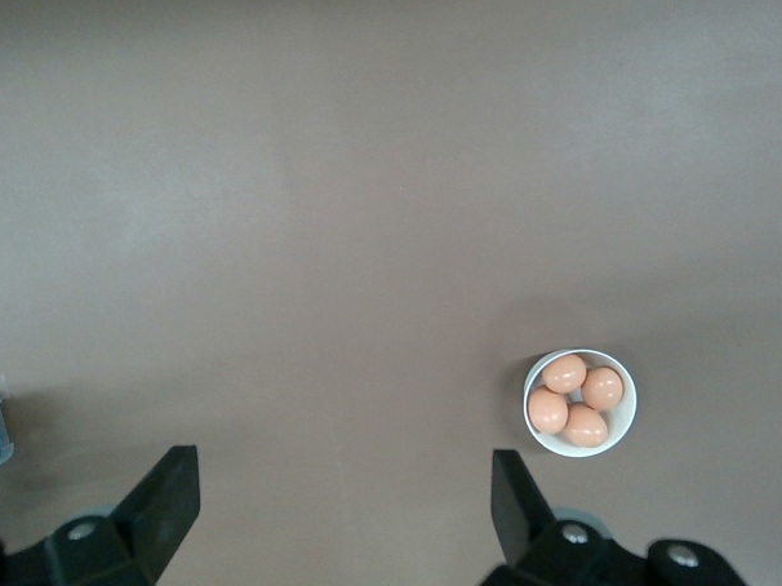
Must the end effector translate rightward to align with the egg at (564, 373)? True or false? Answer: True.
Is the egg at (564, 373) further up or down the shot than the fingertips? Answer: Up.
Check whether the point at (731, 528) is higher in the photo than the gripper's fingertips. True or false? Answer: False.
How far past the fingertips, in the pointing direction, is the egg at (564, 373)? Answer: About 342 mm.
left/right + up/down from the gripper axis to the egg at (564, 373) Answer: Right: 202 mm, down: 79 mm.
